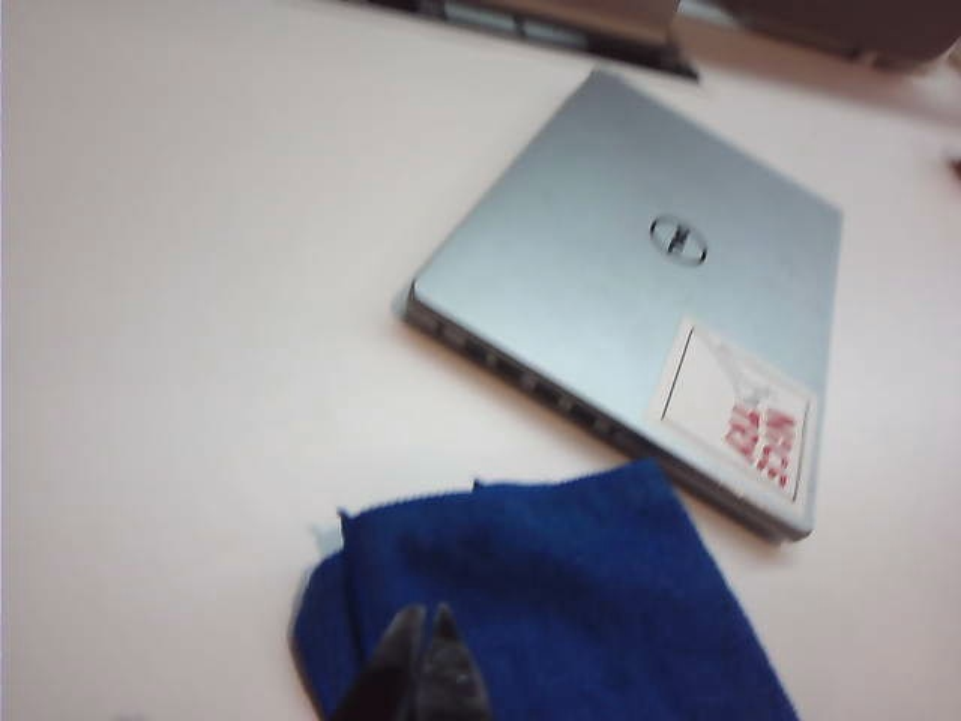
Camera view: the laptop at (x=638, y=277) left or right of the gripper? right
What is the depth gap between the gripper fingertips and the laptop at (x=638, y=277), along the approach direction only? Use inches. 12.2 in
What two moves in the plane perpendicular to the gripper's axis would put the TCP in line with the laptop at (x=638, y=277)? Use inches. 3.6 in to the right; 2.8 in down
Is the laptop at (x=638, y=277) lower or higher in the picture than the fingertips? higher
